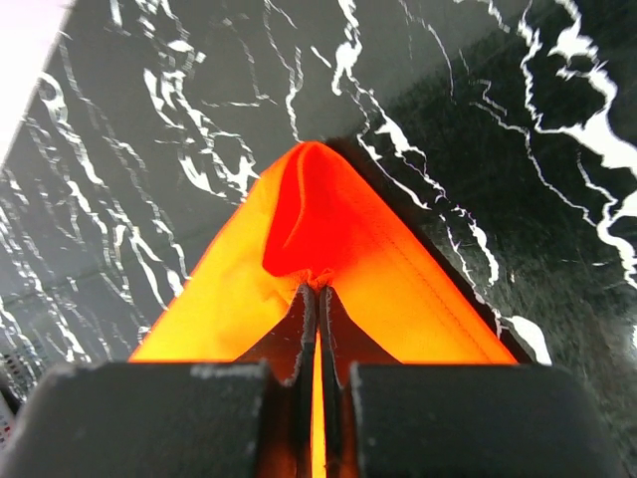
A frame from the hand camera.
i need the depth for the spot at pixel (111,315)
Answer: 34.7 centimeters
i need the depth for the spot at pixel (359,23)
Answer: 15.5 centimeters
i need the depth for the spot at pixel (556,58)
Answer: 12.6 centimeters
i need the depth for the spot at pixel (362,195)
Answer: 17.2 centimeters
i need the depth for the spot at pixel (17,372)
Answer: 55.6 centimeters
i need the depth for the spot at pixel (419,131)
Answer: 15.6 centimeters
